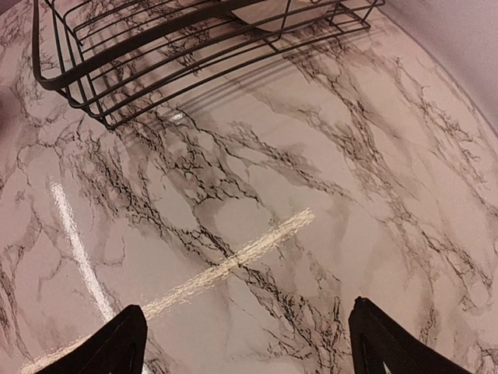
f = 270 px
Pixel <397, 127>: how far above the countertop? 0.0 cm.
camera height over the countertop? 21.5 cm.
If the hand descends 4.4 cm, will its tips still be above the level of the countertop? Yes.
